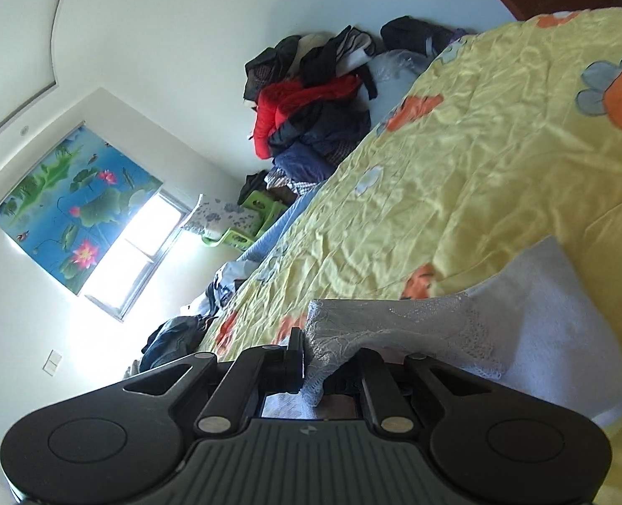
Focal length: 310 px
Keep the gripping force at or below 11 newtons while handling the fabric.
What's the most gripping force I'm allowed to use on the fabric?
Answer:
The gripping force may be at most 11 newtons.
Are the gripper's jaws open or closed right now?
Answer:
Closed on some fabric
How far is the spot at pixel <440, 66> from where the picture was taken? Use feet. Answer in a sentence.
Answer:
It's about 1.6 ft away.
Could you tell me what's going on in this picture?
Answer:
A black gripper holds a pale, lacy piece of cloth over a bed with a yellow floral cover, with a heap of clothes and a bright window behind it.
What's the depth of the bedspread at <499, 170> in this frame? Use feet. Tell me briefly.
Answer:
0.7 ft from the camera.
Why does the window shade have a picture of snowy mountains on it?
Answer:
The shade doesn't show snowy mountains; it has pink flowers and green leaves on a blue background.
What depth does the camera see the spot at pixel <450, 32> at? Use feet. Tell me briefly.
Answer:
About 4.0 ft from the camera.
